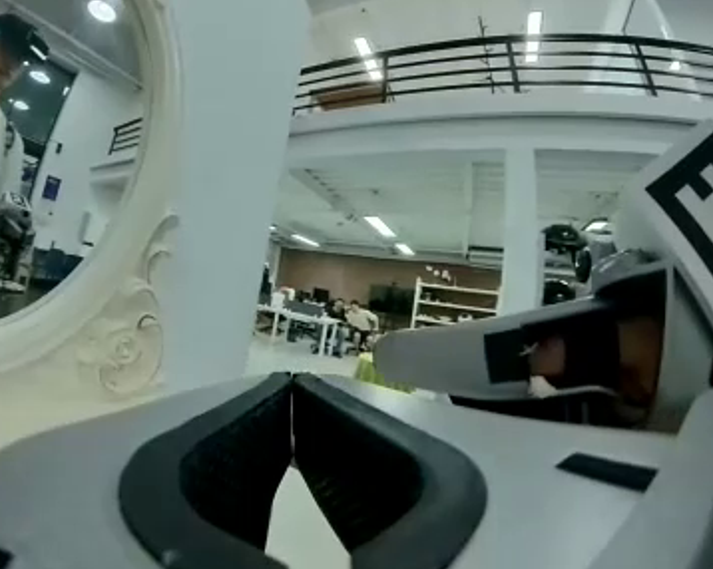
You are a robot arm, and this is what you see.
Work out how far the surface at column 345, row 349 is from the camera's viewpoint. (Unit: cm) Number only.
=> 583.2
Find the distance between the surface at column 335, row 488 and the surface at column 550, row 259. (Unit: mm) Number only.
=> 2542
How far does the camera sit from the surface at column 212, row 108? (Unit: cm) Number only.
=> 46.3
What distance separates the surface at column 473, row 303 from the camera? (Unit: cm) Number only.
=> 607.9
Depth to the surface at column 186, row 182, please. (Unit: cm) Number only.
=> 44.4
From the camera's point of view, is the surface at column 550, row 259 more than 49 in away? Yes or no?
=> yes
